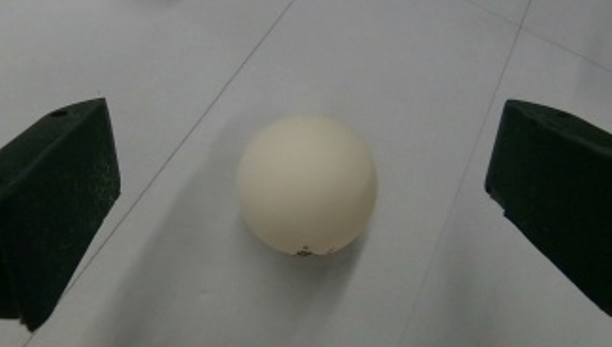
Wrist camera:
- distance from camera to the spot at pixel (531, 189), in cm? Number only.
= 8.6
- I want to know how far the spot at pixel (496, 236) is from the spot at pixel (580, 74). Give it in cm. Number only.
= 9.3
- is the camera less than 7.7 centimeters away from the spot at pixel (185, 36)
= no
- The spot at pixel (580, 74) or the spot at pixel (496, 236): which one is nearer the camera?
= spot at pixel (496, 236)
- Which object, the spot at pixel (321, 44) or the spot at pixel (8, 193), has more distance to the camera?
= spot at pixel (321, 44)
- Quick check: how far is the spot at pixel (531, 189) from the spot at pixel (240, 110), in cm? Number only.
= 9.6
- Q: distance between the spot at pixel (321, 44) and the spot at pixel (185, 36), in cm? Number only.
= 5.4
- What's the camera depth reading for the spot at pixel (240, 110), in cm? Number only.
= 14.7
